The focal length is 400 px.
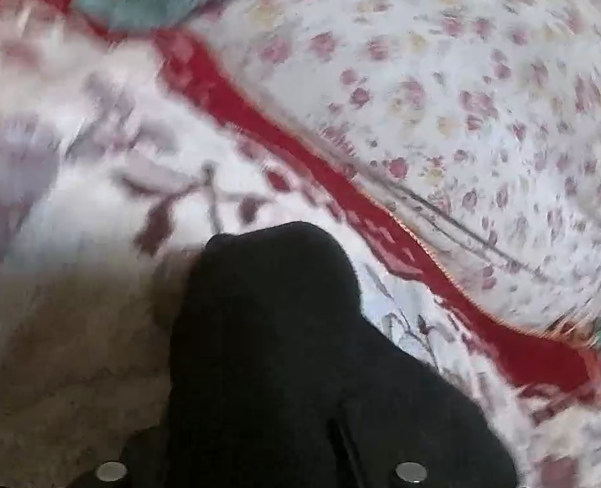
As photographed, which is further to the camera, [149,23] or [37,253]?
[149,23]

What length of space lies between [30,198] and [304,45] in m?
0.326

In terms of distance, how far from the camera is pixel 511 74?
0.449 m

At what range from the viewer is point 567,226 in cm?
58.2

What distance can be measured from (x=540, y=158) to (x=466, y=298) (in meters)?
0.249

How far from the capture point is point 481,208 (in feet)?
1.609

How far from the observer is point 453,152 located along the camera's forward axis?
0.456 m

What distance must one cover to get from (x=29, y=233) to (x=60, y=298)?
2.8 centimetres

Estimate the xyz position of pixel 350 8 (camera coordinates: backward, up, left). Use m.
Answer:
(-0.372, 0.253, -0.059)

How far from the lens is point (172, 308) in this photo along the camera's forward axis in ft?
0.499

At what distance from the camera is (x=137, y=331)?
5.35 inches

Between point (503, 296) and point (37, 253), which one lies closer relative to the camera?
point (37, 253)

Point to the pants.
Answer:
(275, 385)

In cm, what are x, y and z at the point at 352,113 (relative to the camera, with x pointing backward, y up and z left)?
(-41.1, 14.0, -5.7)

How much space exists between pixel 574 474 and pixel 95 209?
0.652 metres

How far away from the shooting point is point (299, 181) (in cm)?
31.6

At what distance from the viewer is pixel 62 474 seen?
0.288 ft

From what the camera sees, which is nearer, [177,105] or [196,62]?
[177,105]
